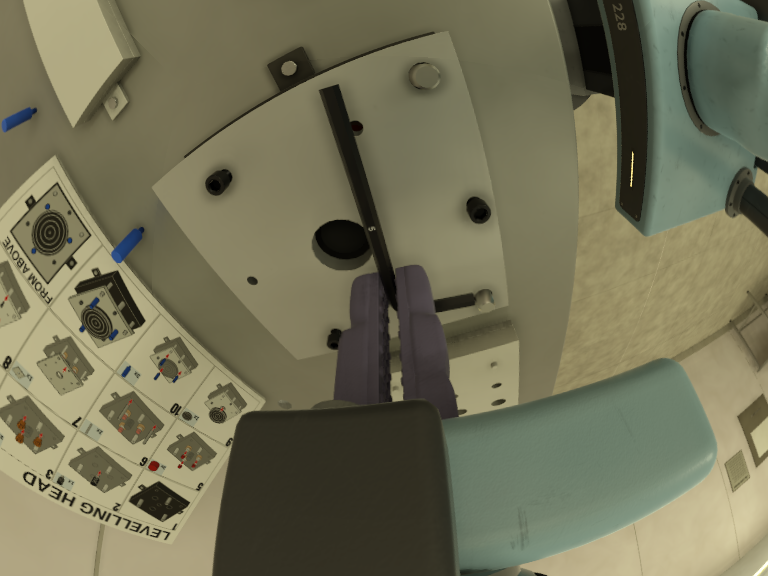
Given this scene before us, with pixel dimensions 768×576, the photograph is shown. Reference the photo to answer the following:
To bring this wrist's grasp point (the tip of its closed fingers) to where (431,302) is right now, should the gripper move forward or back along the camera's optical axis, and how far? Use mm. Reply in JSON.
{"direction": "back", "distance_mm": 20}

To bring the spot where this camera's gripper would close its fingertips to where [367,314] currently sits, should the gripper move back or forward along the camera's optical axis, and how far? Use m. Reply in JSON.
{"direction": "back", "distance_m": 0.020}

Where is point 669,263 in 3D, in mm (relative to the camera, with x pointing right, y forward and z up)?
(1899, 1306, 163)

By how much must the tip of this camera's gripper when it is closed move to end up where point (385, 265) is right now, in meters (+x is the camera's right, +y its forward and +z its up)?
(0.000, -0.012, 0.007)

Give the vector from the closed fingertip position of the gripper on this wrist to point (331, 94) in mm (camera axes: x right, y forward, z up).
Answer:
(-15, -52, 51)

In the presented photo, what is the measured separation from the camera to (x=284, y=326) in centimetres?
18.2

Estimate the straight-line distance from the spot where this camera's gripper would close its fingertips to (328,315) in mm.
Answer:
68

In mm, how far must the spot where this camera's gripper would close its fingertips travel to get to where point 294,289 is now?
65

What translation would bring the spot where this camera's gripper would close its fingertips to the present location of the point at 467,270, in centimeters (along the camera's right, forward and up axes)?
(4.4, 3.5, 0.8)

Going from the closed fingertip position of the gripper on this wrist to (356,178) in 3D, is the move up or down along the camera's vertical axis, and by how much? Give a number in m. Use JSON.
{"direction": "up", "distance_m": 0.032}

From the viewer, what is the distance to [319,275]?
0.506 ft

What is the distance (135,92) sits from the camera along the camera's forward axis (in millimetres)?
124

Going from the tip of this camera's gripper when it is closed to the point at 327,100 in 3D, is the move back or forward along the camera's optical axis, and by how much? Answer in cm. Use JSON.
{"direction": "back", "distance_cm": 5.1}

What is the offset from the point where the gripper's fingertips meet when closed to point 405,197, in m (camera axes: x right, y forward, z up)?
(0.009, 0.006, 0.039)

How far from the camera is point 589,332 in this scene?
172.8cm

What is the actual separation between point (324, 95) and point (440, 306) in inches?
3.57

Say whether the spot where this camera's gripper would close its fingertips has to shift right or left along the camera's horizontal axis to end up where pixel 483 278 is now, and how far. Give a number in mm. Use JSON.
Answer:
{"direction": "right", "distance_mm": 55}

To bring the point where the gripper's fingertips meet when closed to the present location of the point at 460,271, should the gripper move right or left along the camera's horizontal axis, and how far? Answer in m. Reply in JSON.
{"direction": "right", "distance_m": 0.040}
